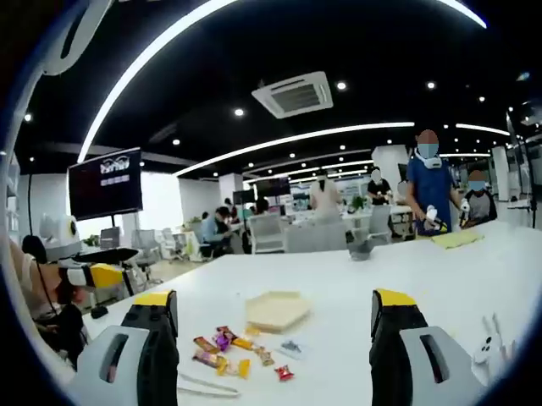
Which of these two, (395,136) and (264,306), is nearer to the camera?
(264,306)

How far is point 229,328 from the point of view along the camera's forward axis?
0.417 meters

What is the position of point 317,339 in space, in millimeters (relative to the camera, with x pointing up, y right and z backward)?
(-328, 108, -355)

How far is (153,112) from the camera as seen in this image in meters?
2.230

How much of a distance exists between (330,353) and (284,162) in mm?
5346

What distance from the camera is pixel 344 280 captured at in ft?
2.235

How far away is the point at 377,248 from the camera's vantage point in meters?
1.032

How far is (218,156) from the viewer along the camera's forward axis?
15.132 ft

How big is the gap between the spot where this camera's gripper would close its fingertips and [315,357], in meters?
0.331

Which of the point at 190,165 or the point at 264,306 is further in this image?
the point at 190,165

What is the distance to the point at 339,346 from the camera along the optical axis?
1.027 feet

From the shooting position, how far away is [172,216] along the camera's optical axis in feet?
17.068

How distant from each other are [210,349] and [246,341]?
95 mm

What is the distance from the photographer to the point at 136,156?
0.691 meters

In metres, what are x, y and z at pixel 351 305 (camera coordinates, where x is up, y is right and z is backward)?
(-0.313, 0.252, -0.481)

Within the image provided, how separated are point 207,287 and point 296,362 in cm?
56.2

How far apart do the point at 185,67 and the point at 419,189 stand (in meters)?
2.791

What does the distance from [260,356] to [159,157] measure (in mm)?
5001

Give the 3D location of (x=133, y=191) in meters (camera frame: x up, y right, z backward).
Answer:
(0.088, -0.697, -0.686)

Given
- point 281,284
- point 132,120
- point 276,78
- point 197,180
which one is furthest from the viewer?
point 197,180

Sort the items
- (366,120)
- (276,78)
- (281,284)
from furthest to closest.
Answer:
(366,120) → (276,78) → (281,284)

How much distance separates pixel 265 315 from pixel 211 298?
0.261 metres

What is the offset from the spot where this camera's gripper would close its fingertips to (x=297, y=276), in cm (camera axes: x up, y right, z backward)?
(-26.1, 10.0, -67.5)

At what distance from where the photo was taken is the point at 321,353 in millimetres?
300

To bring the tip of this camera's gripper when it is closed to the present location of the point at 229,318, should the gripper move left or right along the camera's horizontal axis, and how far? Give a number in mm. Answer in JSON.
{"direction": "left", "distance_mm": 151}

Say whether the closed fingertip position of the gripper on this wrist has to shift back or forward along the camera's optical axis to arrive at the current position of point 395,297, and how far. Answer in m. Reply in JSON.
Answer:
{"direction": "back", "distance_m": 0.050}
